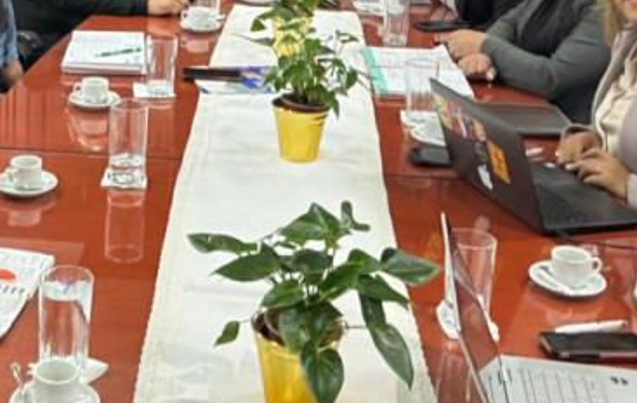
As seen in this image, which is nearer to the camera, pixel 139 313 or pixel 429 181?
pixel 139 313

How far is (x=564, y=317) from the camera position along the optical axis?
191 cm

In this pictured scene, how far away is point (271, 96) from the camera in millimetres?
2988

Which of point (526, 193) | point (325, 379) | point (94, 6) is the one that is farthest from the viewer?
point (94, 6)

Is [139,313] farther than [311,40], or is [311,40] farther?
[311,40]

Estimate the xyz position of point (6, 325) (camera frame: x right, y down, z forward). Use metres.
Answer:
(-0.40, 0.16, 1.76)

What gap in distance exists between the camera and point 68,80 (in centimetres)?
306

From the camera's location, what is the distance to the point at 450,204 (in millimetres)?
2367

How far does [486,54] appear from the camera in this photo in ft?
11.0

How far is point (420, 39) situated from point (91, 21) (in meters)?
0.91

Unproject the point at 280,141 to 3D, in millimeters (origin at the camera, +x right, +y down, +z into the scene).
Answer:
(-72, -114, 2559)

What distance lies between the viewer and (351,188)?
7.94 feet

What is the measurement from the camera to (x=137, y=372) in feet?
5.48

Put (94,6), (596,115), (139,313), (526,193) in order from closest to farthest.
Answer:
1. (139,313)
2. (526,193)
3. (596,115)
4. (94,6)

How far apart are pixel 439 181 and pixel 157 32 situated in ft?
4.46

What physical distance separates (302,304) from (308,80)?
3.32ft

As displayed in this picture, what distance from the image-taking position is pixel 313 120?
249 cm

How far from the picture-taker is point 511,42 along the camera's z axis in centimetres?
360

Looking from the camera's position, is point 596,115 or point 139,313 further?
point 596,115

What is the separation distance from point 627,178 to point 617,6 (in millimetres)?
495

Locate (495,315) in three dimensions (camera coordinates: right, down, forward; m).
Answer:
(0.25, 0.16, 1.90)

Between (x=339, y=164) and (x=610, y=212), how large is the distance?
521 millimetres

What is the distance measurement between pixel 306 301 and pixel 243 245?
0.31 ft
